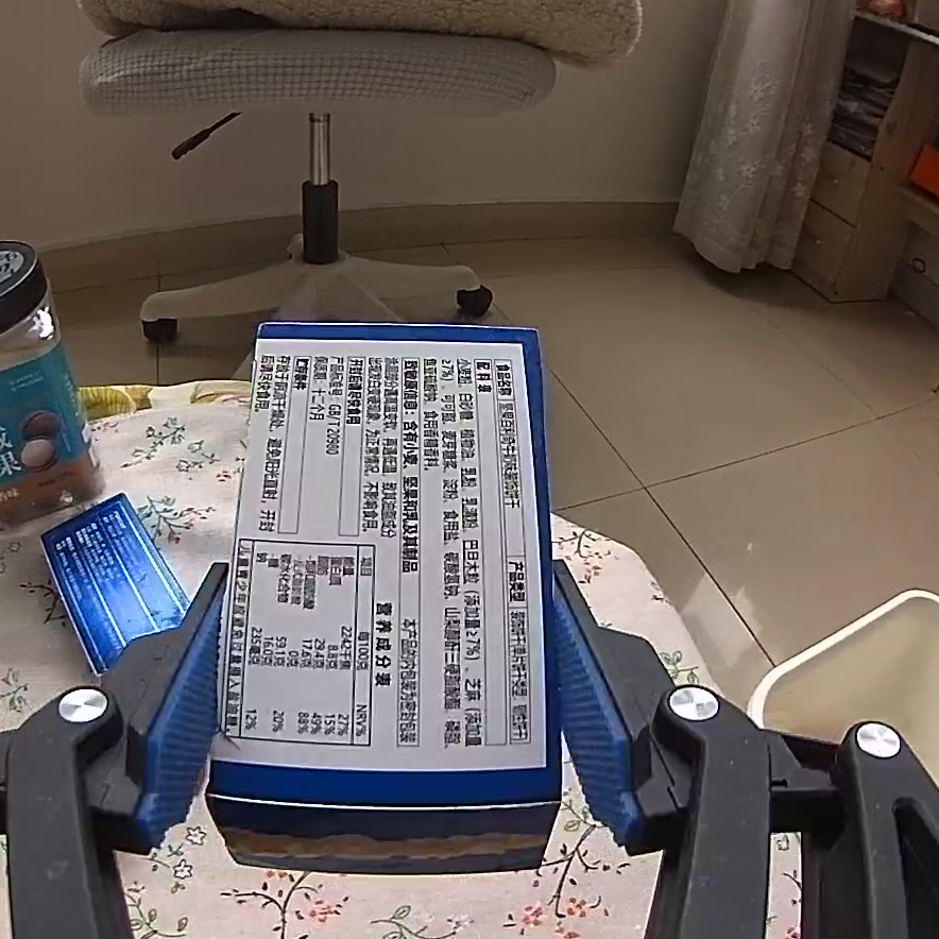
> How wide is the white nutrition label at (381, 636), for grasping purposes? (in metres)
Around 0.052 m, I'd say.
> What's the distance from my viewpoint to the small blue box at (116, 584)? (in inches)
Roughly 11.4 in.
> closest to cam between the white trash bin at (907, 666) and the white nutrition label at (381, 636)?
The nearer one is the white nutrition label.
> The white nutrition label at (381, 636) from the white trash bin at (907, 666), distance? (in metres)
The distance is about 0.484 m.
